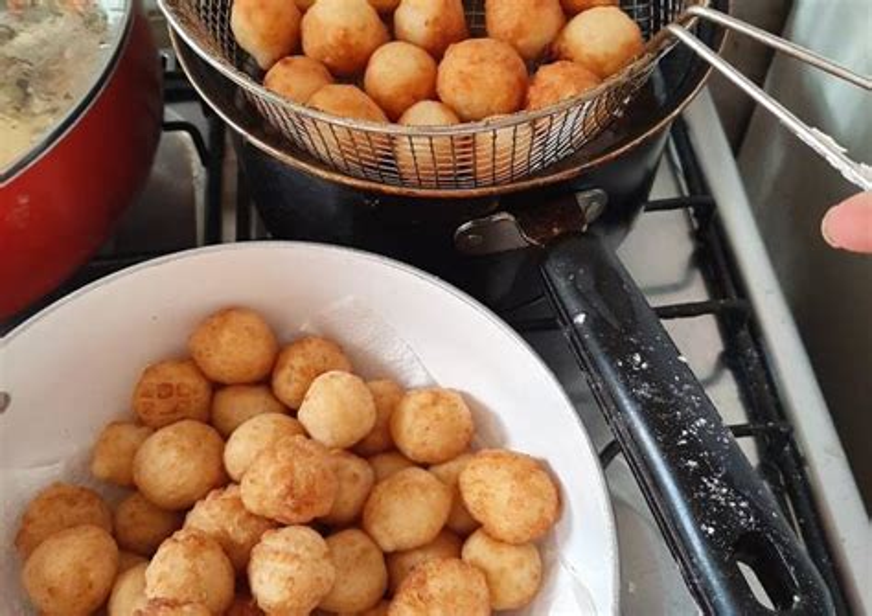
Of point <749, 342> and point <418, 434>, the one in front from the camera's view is point <418, 434>.
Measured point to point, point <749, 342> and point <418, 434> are 7 inches apart.
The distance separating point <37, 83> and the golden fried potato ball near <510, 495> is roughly 11 inches.
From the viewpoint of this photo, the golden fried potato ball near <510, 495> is 24 inches away.
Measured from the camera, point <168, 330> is 27 inches away.
